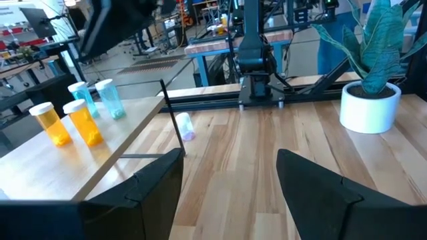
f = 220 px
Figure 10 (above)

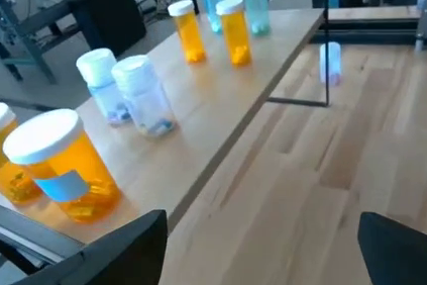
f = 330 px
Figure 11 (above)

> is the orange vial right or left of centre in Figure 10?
Left
